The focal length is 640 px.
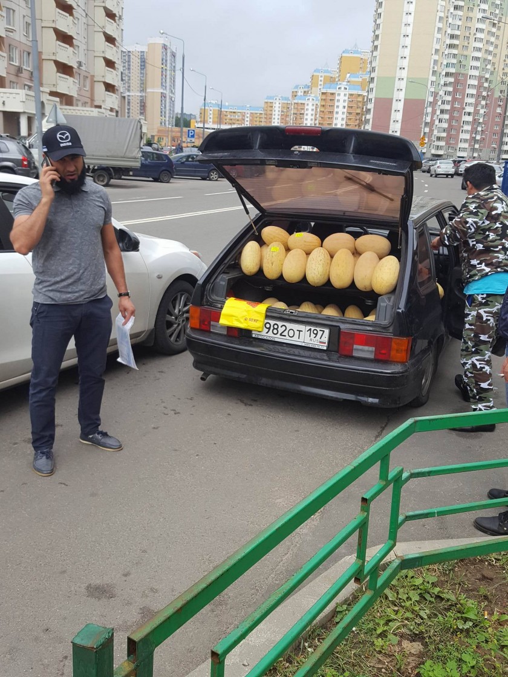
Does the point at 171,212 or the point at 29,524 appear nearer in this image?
the point at 29,524

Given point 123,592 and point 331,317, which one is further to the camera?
point 331,317

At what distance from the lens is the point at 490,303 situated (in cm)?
457

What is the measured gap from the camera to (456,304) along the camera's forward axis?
5.20m

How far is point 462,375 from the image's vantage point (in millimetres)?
5258

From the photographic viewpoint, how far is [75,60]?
185 ft

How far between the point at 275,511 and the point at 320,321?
5.00 ft

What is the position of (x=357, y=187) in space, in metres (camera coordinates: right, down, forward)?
(0.72, -1.06, 4.48)

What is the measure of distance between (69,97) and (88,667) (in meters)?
62.8

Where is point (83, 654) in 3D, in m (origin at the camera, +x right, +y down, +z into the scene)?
(-0.31, 0.57, 1.17)

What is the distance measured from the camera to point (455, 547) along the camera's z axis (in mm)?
2736

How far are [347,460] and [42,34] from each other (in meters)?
57.3

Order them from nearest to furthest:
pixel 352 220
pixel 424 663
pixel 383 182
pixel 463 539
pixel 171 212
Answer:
pixel 424 663
pixel 463 539
pixel 383 182
pixel 352 220
pixel 171 212

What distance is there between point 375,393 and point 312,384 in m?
0.45

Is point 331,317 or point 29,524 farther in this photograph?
point 331,317

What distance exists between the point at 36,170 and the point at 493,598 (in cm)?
2237

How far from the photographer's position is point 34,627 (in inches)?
100

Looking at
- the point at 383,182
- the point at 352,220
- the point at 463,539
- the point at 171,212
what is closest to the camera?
the point at 463,539

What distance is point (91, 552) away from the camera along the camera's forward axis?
9.99 feet

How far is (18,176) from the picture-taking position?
4648 mm

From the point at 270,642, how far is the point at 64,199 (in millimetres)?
2519

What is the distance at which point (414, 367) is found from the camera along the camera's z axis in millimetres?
4422

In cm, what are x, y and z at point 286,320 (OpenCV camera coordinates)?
(24, -13, 462)
